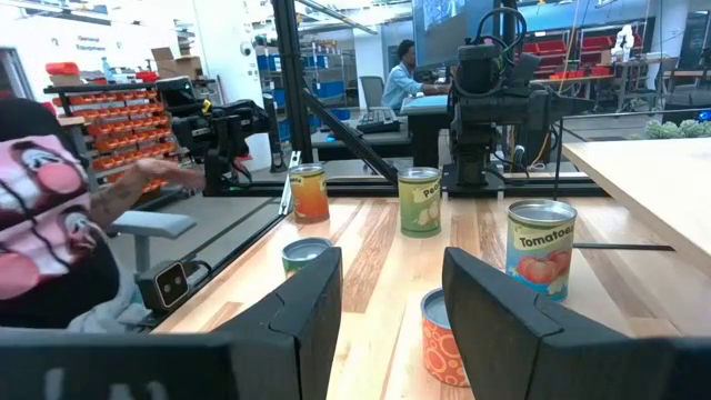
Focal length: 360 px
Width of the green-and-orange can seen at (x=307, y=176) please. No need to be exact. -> 62mm
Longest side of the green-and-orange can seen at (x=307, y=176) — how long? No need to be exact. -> 108mm
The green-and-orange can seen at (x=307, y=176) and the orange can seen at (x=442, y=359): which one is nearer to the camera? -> the orange can
